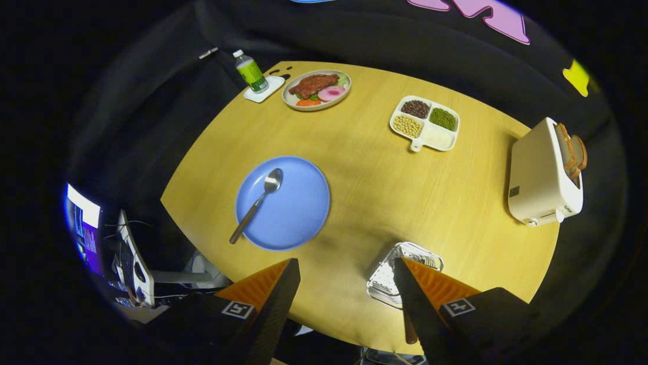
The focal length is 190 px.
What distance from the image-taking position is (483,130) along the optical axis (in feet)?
1.164

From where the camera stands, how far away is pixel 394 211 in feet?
1.056

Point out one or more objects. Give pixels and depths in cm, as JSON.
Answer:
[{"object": "white coaster", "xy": [259, 98], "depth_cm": 54.8}, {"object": "round wooden table", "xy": [390, 204], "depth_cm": 32.9}]

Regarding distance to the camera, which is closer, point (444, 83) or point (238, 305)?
point (238, 305)

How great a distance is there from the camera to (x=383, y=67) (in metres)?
0.556

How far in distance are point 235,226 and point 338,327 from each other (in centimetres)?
30.9

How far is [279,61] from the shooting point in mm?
727

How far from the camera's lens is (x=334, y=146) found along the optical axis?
410 millimetres

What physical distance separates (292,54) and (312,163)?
67.9 cm

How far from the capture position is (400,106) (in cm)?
41.2

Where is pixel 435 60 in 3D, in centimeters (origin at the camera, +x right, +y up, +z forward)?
(34.1, 46.7, 41.9)

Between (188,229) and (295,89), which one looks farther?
(295,89)

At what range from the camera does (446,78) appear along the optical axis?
1.502 feet

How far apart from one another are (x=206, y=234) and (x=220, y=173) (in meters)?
0.178

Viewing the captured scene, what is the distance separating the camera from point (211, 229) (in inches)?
15.17

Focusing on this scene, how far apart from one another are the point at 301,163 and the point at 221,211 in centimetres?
22.6

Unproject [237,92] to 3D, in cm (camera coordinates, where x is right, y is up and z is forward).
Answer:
(-50.3, 57.7, 89.7)

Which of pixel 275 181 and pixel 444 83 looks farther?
pixel 444 83
